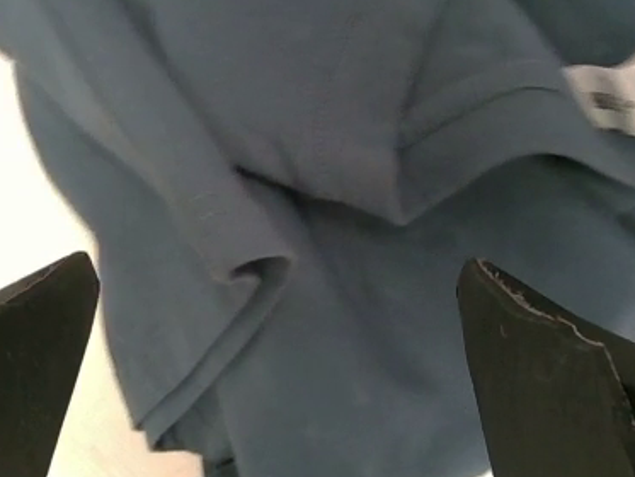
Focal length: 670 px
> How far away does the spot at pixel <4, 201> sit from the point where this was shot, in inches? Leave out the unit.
11.2
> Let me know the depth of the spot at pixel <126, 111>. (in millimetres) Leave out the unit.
184
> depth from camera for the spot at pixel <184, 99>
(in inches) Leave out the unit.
7.5
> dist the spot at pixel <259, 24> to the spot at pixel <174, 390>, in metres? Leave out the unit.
0.129
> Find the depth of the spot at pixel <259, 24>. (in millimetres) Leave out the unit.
206
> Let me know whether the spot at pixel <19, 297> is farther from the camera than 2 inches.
Yes.
